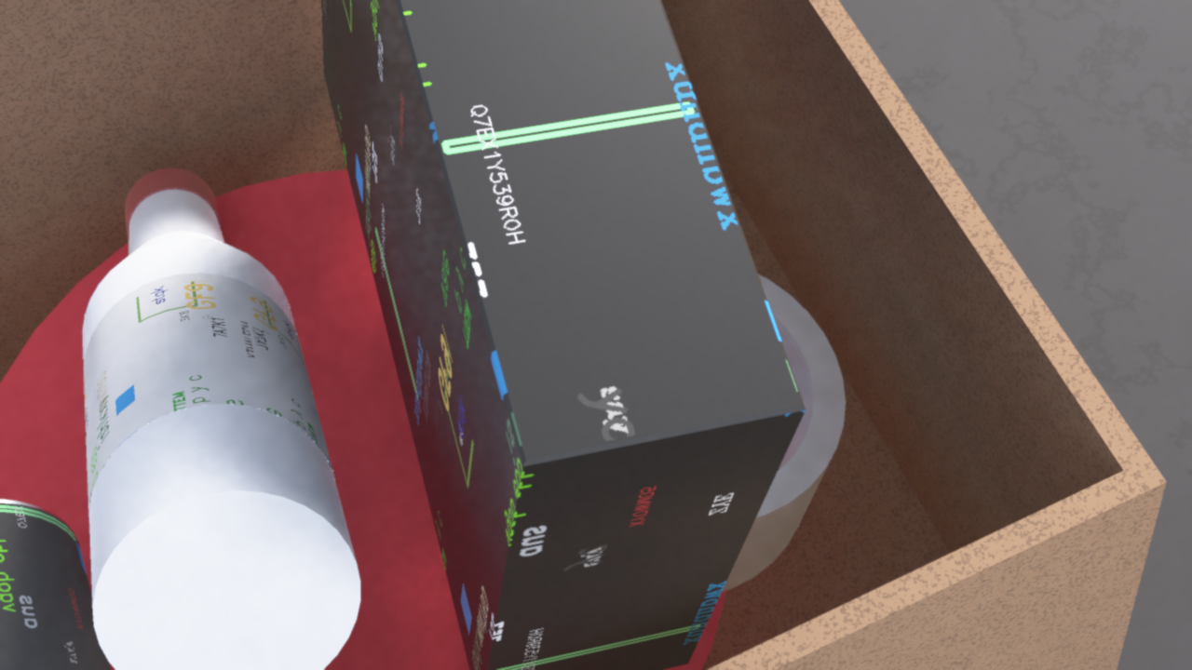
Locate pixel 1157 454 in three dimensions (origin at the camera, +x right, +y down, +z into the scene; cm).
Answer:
(20.1, 4.3, 66.5)

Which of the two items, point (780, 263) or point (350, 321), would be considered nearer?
point (350, 321)

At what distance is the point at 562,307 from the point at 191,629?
0.408 ft

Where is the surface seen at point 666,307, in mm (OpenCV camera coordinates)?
(14, -5, 372)

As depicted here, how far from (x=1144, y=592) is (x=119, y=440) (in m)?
0.368

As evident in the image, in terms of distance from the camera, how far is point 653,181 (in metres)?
0.386

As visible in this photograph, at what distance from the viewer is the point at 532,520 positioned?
378 mm

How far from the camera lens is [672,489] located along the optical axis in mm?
383

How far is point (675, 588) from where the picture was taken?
0.440 metres

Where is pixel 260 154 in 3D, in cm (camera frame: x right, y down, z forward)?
(-12.0, -6.5, 66.2)

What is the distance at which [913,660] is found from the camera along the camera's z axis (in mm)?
456

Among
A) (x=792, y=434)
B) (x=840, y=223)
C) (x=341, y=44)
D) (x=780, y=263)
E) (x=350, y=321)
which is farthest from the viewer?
(x=780, y=263)

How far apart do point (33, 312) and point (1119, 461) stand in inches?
16.27

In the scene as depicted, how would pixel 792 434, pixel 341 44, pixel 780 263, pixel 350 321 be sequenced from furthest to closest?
pixel 780 263
pixel 350 321
pixel 341 44
pixel 792 434

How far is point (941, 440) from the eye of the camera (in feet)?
1.946

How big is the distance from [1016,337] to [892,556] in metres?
0.209

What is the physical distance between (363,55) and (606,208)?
120 millimetres

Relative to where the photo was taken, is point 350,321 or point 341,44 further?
point 350,321

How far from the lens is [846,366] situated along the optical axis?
68.5 cm

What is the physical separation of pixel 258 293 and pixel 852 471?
0.842 feet

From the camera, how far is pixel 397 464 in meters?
0.612

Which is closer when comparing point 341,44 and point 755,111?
point 341,44

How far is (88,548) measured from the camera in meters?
0.596
